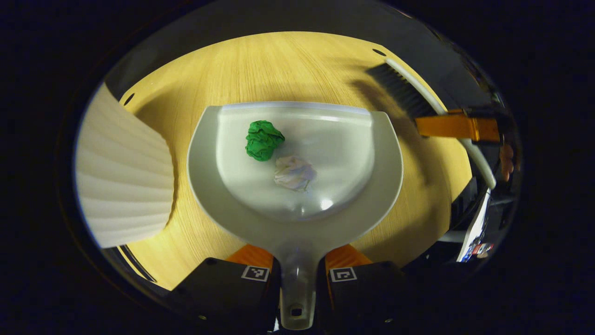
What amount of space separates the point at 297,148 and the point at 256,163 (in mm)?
43

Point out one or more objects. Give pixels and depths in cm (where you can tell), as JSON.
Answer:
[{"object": "white paper ball", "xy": [294, 172], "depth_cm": 13.1}, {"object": "white ribbed garbage bin", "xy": [123, 177]}, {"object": "green paper ball", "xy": [263, 139]}, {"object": "grey dustpan", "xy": [386, 186]}, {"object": "broom", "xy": [406, 90]}, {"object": "wooden desktop", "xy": [279, 65]}]

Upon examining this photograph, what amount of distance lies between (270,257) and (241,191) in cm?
7.3

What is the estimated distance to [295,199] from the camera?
0.134m

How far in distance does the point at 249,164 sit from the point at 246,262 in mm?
98

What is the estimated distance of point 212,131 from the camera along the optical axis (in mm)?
132

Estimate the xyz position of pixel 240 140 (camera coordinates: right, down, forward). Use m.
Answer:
(-0.057, -0.034, 0.139)

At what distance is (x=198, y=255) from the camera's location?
0.132 m

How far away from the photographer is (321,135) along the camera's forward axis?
141 mm

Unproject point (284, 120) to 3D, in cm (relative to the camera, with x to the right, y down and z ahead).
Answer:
(-1.2, -5.6, 13.9)

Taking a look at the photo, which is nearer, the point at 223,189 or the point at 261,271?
the point at 261,271

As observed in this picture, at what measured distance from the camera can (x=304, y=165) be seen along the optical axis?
0.132 m

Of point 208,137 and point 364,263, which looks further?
point 208,137

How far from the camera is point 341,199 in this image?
0.133m

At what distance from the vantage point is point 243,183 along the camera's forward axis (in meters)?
0.134

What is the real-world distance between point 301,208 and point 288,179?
3.2cm

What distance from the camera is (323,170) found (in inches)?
5.43
